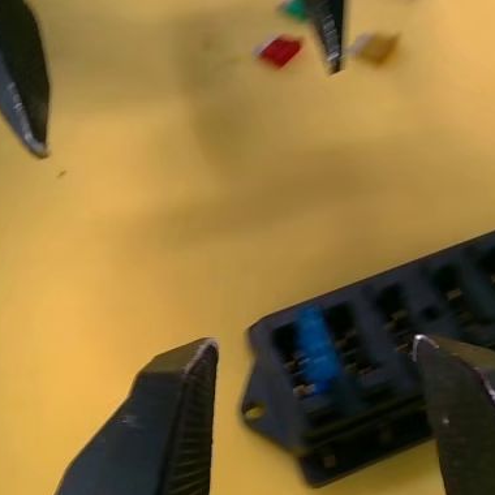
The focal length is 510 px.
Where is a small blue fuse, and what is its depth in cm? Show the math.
Pixel: (322, 369)
Opposite edges: (301, 311), (328, 389)
Size in pixels = sqrt((328 - 301)^2 + (389 - 311)^2) = 83 px
Real size: about 2.2 cm
Distance = focal length * real size / size in pixels = 510 * 2.2 / 83 = 13.5 cm
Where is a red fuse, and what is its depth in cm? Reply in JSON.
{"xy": [276, 51], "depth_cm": 22.3}
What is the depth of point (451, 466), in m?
0.086
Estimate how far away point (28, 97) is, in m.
0.125
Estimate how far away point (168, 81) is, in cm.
22.0
